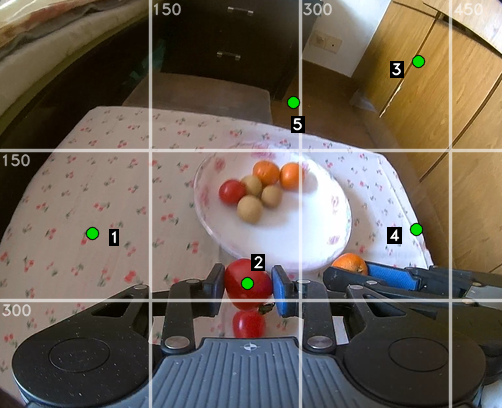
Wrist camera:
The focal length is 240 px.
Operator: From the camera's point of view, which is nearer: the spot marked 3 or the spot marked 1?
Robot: Going with the spot marked 1.
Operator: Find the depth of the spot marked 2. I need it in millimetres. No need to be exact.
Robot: 138 millimeters.
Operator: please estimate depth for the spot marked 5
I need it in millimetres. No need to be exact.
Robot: I'd estimate 1003 millimeters.
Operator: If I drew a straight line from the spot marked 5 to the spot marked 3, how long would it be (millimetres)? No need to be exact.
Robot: About 596 millimeters apart.
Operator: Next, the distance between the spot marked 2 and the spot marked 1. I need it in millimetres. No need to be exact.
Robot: Looks like 175 millimeters.
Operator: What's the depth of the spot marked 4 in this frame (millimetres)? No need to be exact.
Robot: 335 millimeters, roughly.
